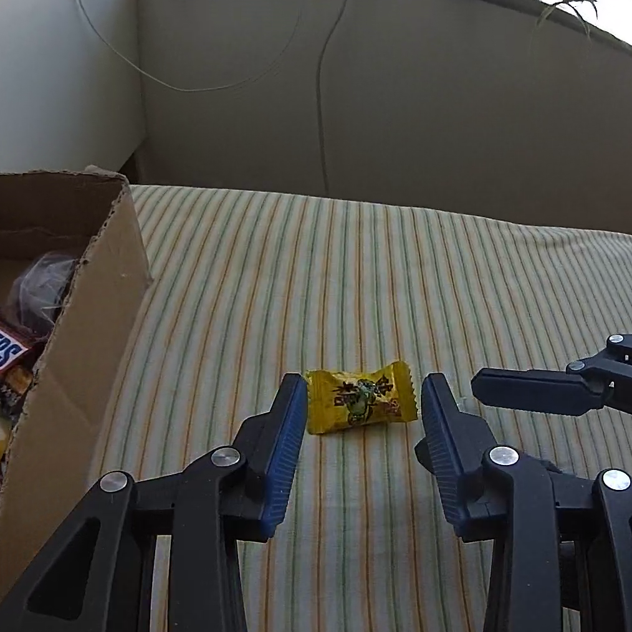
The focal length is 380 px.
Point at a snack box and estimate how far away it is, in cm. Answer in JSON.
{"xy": [78, 345], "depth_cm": 10.8}
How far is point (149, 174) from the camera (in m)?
0.591
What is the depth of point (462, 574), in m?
0.116
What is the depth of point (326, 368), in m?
0.173
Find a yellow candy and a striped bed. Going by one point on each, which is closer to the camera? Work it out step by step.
Yellow candy: at (359, 401), depth: about 15.5 cm
Striped bed: at (496, 295), depth: about 22.5 cm
Compare the depths: 15.5 < 22.5
Closer: yellow candy
